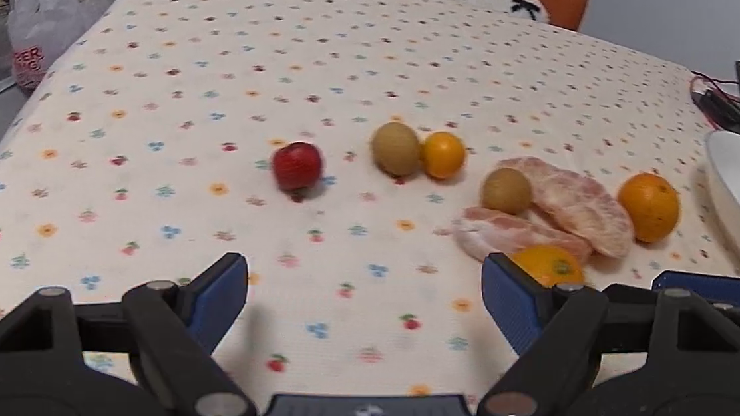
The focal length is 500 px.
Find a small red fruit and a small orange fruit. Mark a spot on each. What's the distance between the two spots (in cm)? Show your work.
Small red fruit: pixel (296, 163), depth ≈ 22.1 cm
Small orange fruit: pixel (647, 196), depth ≈ 25.2 cm
Gap across the image ≈ 19.4 cm
Depth gap = 25.2 - 22.1 = 3.1 cm
Straight-line distance = √(gap across the image² + depth gap²) = √(19.4² + 3.1²) = 19.6 cm
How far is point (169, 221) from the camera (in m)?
0.197
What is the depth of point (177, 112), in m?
0.257
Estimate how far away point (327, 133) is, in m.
0.275
